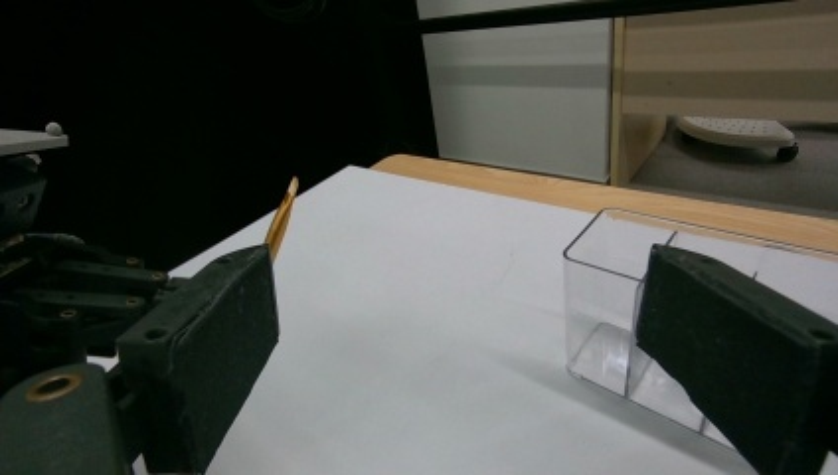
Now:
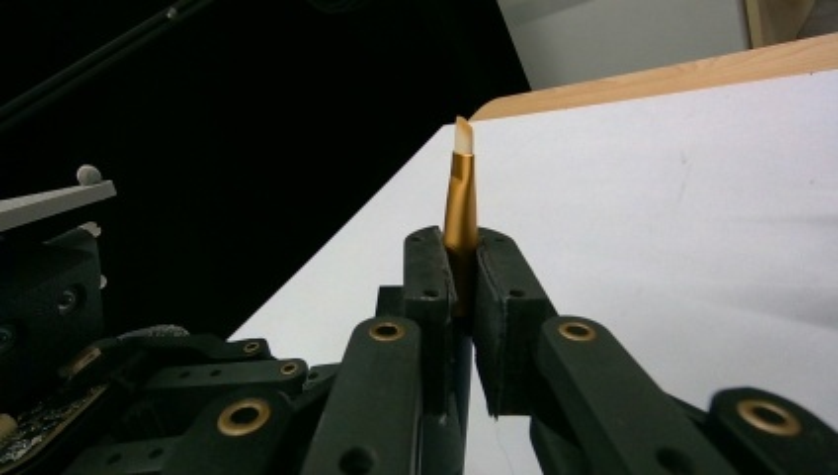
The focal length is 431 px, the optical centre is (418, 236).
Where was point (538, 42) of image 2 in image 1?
[454, 107]
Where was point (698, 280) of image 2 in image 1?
[490, 343]
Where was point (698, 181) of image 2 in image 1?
[514, 271]
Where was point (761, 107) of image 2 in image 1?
[568, 229]
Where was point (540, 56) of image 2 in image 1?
[453, 119]
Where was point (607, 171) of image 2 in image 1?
[460, 246]
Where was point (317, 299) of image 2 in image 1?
hidden
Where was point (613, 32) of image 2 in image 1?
[515, 120]
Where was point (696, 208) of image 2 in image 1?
[506, 291]
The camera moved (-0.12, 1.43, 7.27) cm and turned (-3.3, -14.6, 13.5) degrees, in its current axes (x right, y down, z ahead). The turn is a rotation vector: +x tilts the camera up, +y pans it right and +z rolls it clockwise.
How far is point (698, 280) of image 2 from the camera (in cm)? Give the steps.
Match in image 1: (490, 343)
Lens distortion: small
With the camera's turn undone = (490, 343) rotated by (3.3, 14.6, -13.5) degrees = (631, 290)
Disparity in x = 631 − 698 = -67 px
Pixels from centre = 631 − 418 = 213 px
Depth = (focal length × move right − pixels from centre × move ahead) / disparity = (431 × (-0.12) − 213 × 7.27) / (-67) = (-51.72 − 1548.51) / (-67) = -1600.23 / (-67) = 23.9 cm
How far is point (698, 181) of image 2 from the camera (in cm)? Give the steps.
Match in image 1: (514, 271)
Lens distortion: small
With the camera's turn undone = (514, 271) rotated by (3.3, 14.6, -13.5) degrees = (641, 209)
Disparity in x = 641 − 698 = -57 px
Pixels from centre = 641 − 418 = 223 px
Depth = (focal length × move right − pixels from centre × move ahead) / disparity = (431 × (-0.12) − 223 × 7.27) / (-57) = (-51.72 − 1621.21) / (-57) = -1672.93 / (-57) = 29.3 cm
